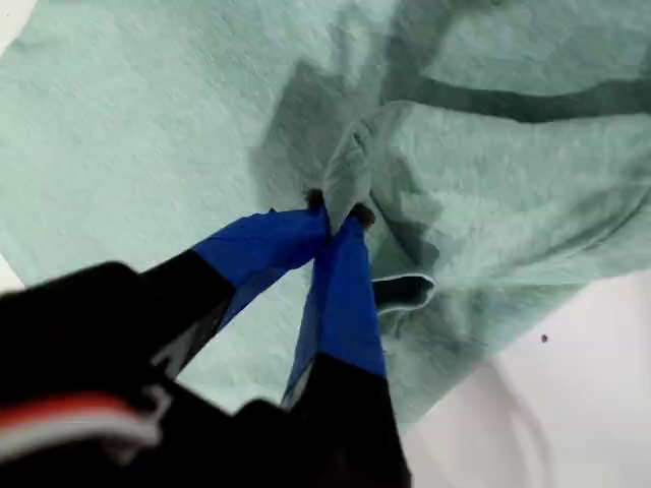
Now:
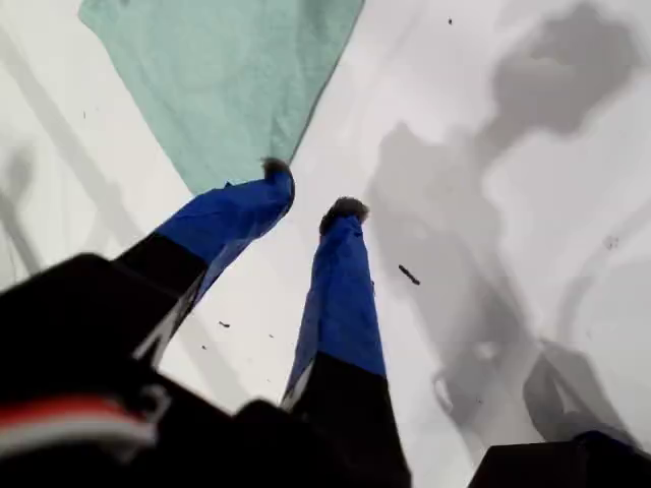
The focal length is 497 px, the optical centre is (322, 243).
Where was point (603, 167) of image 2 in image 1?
out of view
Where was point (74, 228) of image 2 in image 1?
out of view
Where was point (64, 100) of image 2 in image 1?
out of view
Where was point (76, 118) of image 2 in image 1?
out of view
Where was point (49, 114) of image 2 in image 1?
out of view
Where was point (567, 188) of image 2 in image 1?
out of view
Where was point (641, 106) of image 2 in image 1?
out of view
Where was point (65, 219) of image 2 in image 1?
out of view
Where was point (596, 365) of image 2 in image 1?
out of view
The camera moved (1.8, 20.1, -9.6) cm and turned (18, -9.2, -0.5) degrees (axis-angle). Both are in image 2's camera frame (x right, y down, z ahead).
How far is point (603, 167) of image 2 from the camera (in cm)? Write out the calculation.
Match in image 1: out of view, so can't triangulate
Estimated depth ~ 22.3 cm
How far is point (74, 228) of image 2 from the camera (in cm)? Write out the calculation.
Match in image 1: out of view, so can't triangulate
Estimated depth ~ 45.1 cm
